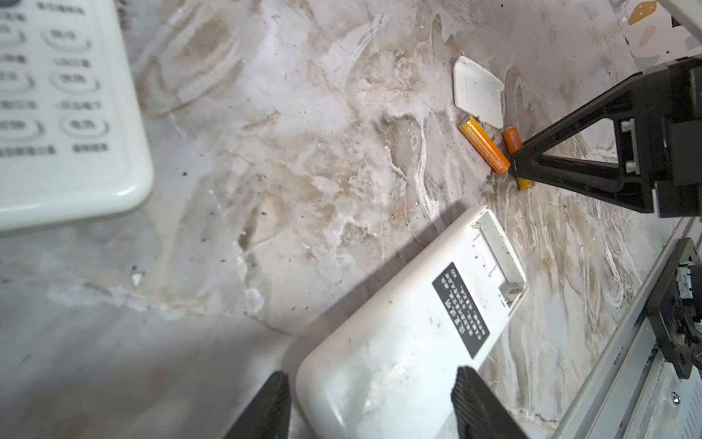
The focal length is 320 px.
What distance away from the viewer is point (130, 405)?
3.77 inches

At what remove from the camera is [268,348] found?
117 millimetres

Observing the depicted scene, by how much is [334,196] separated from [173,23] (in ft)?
0.290

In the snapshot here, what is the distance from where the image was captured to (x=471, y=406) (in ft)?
0.255

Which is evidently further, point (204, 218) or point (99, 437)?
point (204, 218)

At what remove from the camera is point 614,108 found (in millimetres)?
157

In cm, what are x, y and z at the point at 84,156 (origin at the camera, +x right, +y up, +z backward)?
(-6.7, 1.5, -8.4)

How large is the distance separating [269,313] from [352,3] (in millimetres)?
161

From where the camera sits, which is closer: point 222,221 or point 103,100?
point 103,100

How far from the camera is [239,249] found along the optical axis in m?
0.119

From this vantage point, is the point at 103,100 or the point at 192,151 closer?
the point at 103,100

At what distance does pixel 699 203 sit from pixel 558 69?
0.760 feet

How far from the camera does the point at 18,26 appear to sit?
8.3 cm

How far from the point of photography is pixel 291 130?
0.460 feet

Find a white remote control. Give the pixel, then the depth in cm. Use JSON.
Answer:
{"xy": [414, 341], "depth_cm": 12.6}

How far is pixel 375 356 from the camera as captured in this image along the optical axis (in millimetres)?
117

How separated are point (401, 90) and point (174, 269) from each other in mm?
143

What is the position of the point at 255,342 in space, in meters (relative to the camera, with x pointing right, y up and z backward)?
(-0.033, -0.040, -0.115)
